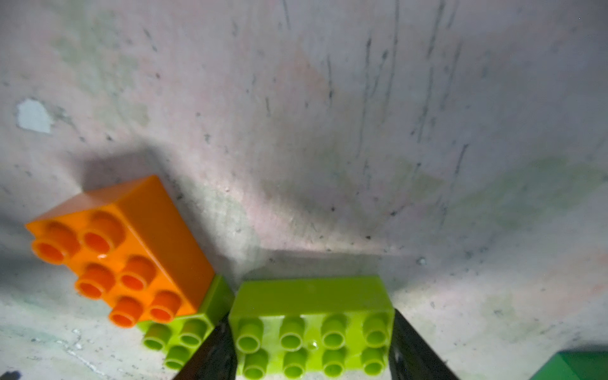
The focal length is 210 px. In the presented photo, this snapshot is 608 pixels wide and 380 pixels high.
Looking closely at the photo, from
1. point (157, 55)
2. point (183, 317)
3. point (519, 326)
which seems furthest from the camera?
point (519, 326)

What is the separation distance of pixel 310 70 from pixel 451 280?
104mm

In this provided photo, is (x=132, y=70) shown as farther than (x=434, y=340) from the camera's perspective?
No

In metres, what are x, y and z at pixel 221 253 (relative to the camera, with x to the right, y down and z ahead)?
(-0.038, 0.024, 0.094)

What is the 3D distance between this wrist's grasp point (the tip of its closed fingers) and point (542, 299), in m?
0.115

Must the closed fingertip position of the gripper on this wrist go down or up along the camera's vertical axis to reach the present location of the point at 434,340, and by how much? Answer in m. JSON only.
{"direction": "down", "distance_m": 0.027}

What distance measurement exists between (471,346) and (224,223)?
15.3 cm

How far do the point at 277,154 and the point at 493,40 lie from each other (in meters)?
0.068

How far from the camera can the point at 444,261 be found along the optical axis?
94mm

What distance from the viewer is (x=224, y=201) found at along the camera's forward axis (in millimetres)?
82

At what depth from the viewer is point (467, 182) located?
0.077 meters

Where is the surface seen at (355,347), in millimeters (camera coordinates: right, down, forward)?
(19, 54, 82)

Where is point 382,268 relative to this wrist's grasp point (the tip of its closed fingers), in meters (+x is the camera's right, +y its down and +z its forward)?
(0.034, -0.020, 0.002)

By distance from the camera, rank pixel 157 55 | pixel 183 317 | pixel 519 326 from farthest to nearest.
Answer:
pixel 519 326, pixel 183 317, pixel 157 55

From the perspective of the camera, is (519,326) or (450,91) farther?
(519,326)

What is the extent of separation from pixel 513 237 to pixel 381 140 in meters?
0.071

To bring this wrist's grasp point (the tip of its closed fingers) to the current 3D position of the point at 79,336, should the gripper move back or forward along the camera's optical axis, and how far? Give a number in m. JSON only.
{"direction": "forward", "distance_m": 0.032}

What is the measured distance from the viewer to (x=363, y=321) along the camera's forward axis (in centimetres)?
7.8

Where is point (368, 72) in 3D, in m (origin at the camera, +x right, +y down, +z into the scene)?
(0.018, -0.033, 0.062)

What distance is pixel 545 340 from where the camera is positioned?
0.395 feet

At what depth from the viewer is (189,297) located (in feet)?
0.261

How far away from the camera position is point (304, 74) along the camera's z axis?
0.062 metres

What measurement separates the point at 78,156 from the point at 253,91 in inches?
2.68

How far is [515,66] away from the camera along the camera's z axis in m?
0.060

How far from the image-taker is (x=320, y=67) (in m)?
0.061

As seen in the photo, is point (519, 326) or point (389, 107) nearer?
point (389, 107)
